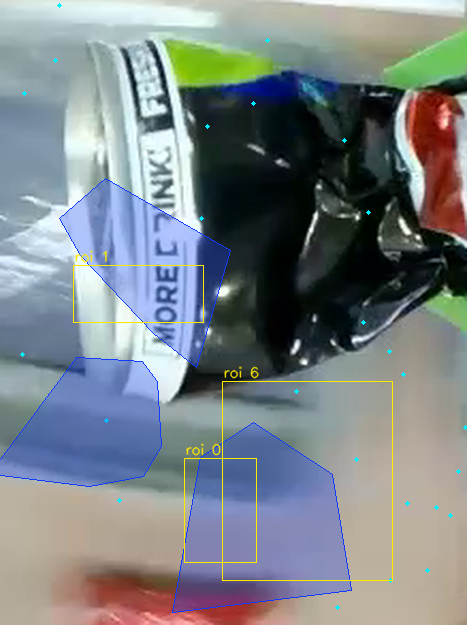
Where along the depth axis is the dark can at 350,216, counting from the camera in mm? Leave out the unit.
115
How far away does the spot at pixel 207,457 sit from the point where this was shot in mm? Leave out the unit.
386
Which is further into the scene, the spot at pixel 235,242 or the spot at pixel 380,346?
spot at pixel 380,346
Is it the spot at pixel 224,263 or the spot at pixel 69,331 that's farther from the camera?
spot at pixel 69,331
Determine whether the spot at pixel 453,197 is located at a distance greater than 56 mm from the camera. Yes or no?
Yes
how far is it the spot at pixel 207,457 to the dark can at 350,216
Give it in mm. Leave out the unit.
287
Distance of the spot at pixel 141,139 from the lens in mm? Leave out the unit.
105
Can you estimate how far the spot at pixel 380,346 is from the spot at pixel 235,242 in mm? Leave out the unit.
344
